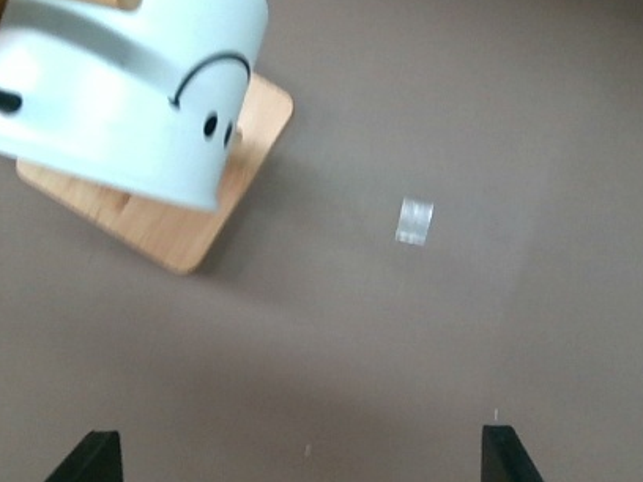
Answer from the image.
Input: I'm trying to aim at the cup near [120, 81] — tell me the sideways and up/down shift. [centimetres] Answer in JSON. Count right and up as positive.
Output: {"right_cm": -6.0, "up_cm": 10.0}
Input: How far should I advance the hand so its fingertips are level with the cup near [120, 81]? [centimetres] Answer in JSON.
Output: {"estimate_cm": 3.6}
